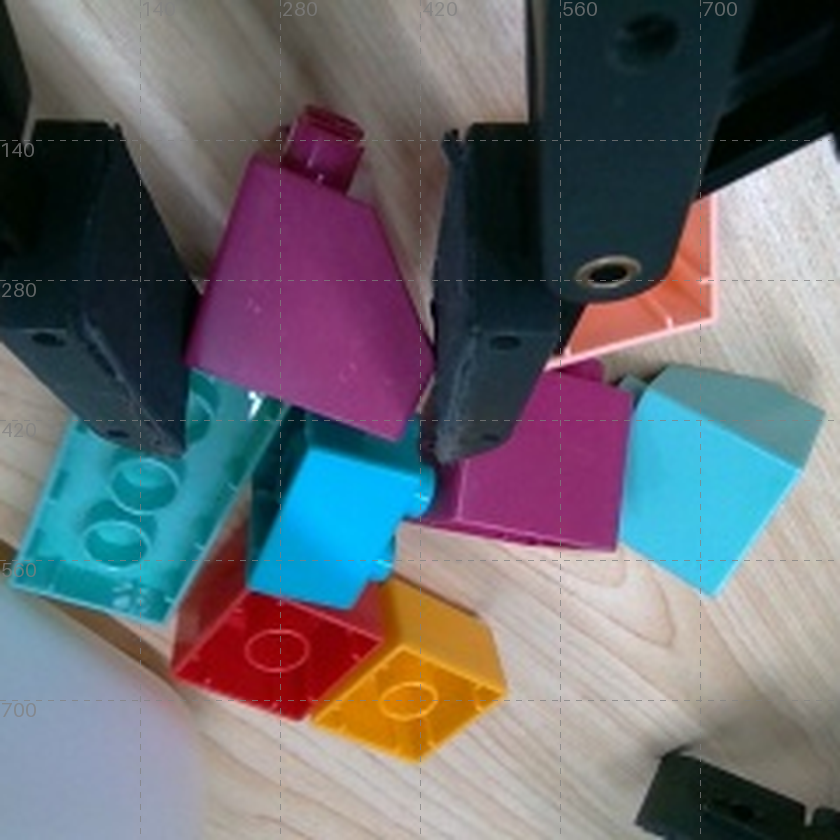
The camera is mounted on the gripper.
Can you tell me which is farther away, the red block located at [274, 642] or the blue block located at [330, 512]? red block
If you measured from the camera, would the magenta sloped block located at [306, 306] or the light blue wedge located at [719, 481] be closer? magenta sloped block
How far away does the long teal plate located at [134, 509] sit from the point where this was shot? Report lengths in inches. 5
